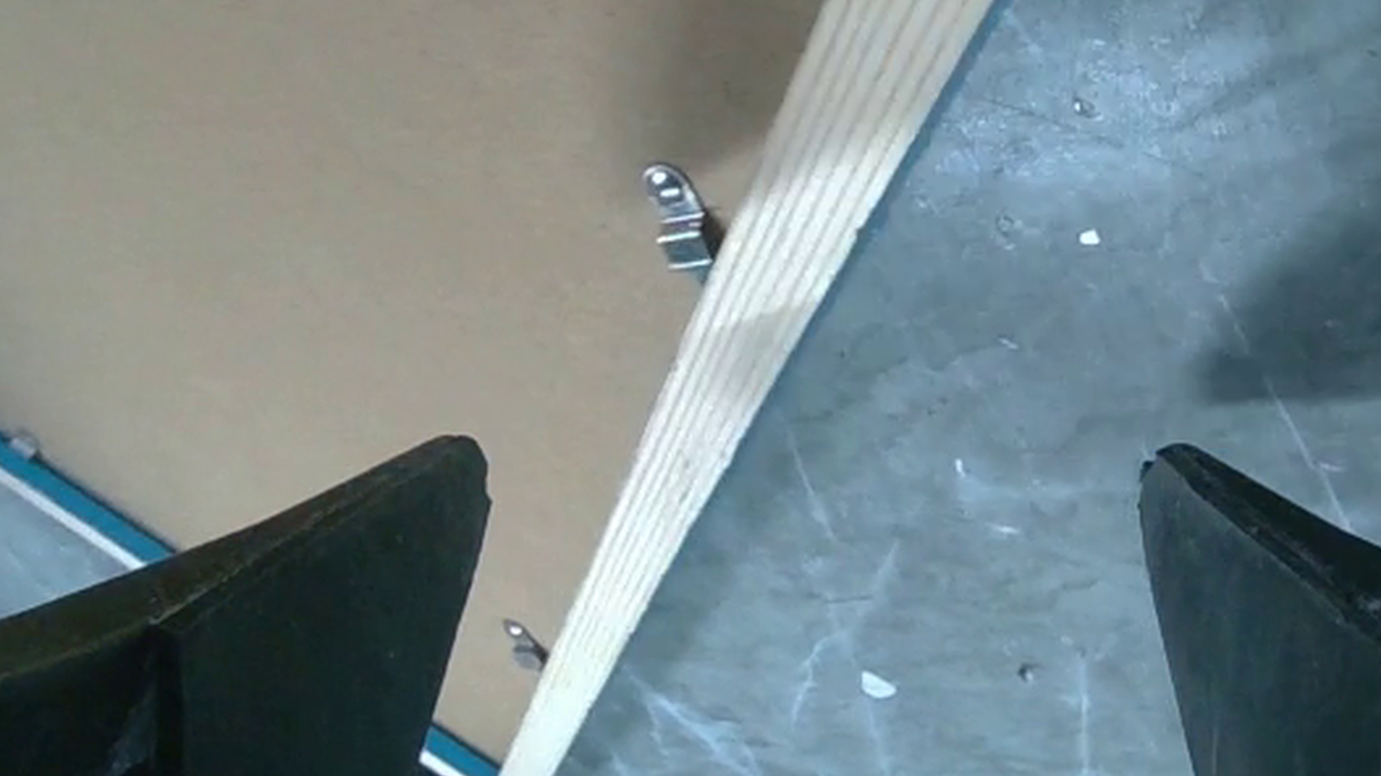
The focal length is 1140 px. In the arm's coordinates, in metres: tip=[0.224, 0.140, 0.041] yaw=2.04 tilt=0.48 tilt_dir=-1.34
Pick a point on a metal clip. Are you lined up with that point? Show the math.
Metal clip: at (685, 218)
Where the gripper would land: (916, 309)
Offset right in the picture ≈ -0.035 m
Offset up in the picture ≈ 0.009 m
Picture right, in the arm's axes = (cos(yaw), sin(yaw)) = (cos(2.04), sin(2.04)) = (-0.452, 0.892)
Picture up, in the arm's axes = (-sin(yaw), cos(yaw)) = (-0.892, -0.452)
Move = offset right · picture right + offset up · picture up = -0.035 · (-0.452, 0.892) + 0.009 · (-0.892, -0.452) = (0.008, -0.035) m
Goal = tip + move = (0.224, 0.140) + (0.008, -0.035) = (0.232, 0.105) m
Distance to move = √(0.008² + (-0.035)²) = 0.036 m
Lined up (within 0.02 m)? 0.036 ≥ 0.02, so no
